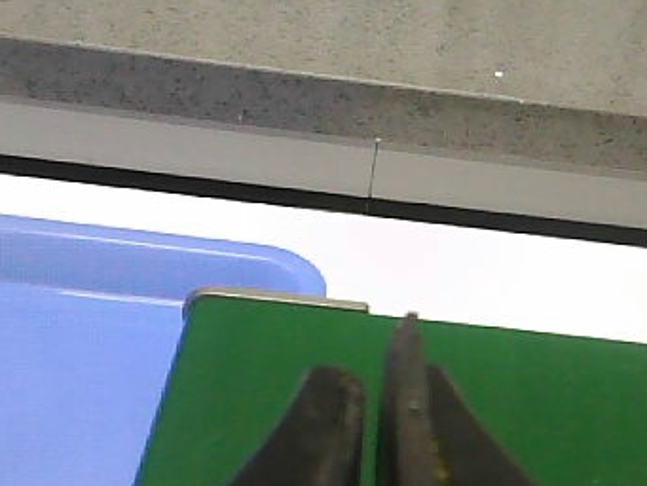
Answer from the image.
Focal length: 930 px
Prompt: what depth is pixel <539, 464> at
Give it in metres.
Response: 0.349 metres

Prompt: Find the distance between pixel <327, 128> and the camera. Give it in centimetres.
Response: 56.3 centimetres

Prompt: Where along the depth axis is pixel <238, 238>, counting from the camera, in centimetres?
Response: 56.9 centimetres

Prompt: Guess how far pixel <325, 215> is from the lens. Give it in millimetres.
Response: 596 millimetres

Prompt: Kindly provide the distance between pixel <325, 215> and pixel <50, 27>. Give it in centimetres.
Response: 20.0 centimetres

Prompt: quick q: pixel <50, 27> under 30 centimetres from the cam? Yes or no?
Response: No

